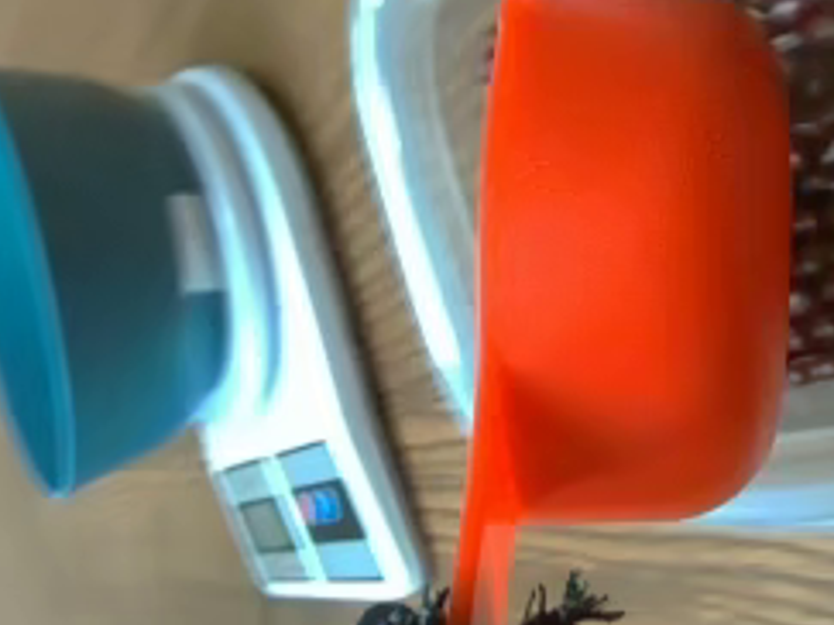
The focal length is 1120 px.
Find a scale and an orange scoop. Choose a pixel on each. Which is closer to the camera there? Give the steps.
Scale: pixel (296, 451), depth ≈ 42.7 cm
Orange scoop: pixel (633, 259), depth ≈ 9.4 cm
Compare the depths: 9.4 < 42.7
Answer: orange scoop
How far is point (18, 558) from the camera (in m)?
1.119
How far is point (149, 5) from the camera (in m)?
0.539
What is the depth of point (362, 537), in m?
0.401
